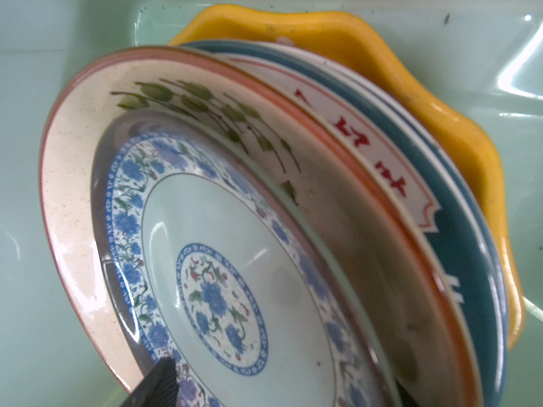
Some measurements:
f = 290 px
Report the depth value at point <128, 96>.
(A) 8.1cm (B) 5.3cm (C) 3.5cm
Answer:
(A)
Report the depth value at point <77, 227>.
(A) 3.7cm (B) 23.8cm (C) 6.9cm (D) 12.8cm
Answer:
(D)
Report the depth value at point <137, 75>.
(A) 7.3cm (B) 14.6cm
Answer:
(A)
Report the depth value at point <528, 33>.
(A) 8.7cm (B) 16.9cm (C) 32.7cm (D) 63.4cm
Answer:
(A)
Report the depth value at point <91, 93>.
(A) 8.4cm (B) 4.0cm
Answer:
(A)
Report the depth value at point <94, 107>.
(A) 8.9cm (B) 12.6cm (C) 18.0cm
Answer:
(A)
